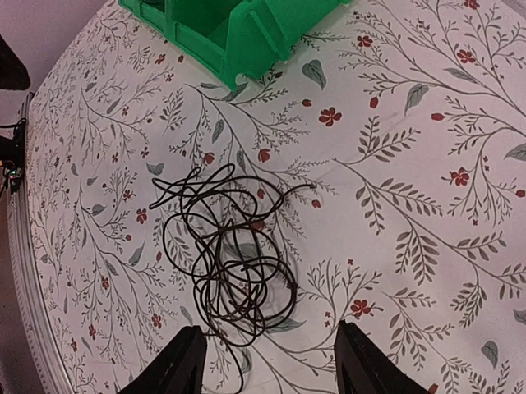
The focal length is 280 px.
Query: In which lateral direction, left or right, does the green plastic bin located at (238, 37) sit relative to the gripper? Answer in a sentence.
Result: I'm going with left.
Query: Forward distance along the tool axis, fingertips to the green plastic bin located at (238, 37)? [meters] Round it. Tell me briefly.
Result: 0.15 m along the approach axis.
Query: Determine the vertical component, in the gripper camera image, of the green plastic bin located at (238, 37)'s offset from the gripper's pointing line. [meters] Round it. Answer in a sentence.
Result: Moving 0.11 m up aligns it.
